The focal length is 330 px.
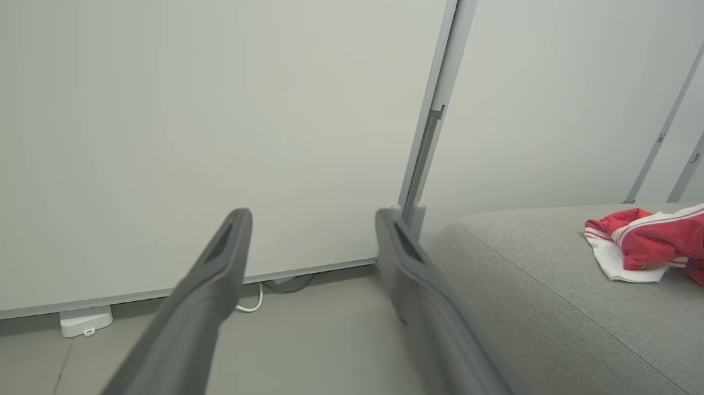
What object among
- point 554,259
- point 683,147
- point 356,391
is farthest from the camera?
point 683,147

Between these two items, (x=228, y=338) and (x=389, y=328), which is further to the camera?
(x=389, y=328)

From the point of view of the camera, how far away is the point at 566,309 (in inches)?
16.65

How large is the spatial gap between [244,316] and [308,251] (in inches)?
8.22

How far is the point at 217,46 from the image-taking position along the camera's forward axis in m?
0.526

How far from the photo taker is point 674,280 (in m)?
0.451

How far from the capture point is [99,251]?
0.574m

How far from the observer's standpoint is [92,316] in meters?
0.623

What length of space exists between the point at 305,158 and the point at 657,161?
4.536 feet

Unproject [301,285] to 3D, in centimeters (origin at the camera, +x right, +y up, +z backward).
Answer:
(-13.3, -23.4, -86.7)

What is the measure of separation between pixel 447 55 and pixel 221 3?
0.485 metres

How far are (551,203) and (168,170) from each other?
118.2 centimetres

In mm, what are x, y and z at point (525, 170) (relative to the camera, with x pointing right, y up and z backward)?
(523, 84, -1029)

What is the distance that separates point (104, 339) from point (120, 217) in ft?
0.883

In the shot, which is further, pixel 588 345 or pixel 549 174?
pixel 549 174

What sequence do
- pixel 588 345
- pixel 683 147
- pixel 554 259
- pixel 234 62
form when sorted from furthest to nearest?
pixel 683 147
pixel 234 62
pixel 554 259
pixel 588 345

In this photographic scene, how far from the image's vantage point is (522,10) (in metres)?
0.766

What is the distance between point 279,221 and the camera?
72.6cm

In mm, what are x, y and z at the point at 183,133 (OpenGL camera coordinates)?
(-298, 115, -557)

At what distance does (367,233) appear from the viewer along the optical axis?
865 mm

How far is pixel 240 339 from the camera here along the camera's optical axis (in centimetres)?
68.5

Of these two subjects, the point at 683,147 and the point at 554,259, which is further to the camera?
the point at 683,147

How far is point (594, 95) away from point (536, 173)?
27.6 centimetres
